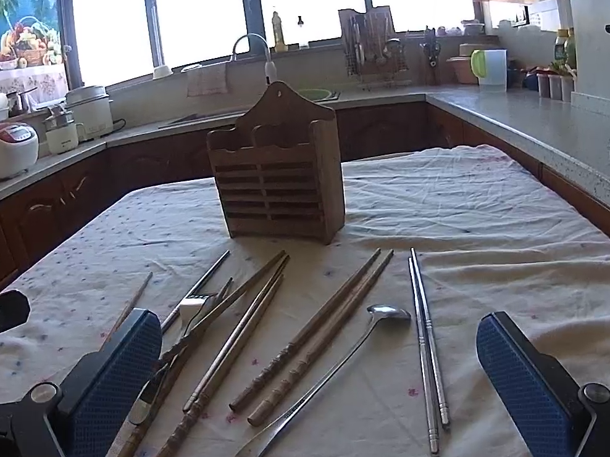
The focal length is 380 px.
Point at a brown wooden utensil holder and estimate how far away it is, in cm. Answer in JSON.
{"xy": [276, 164], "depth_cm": 42.2}
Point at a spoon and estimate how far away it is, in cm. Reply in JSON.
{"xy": [255, 448], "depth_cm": 18.5}
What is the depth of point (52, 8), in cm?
183.8
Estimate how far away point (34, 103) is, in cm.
171.5
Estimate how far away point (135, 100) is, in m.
2.04
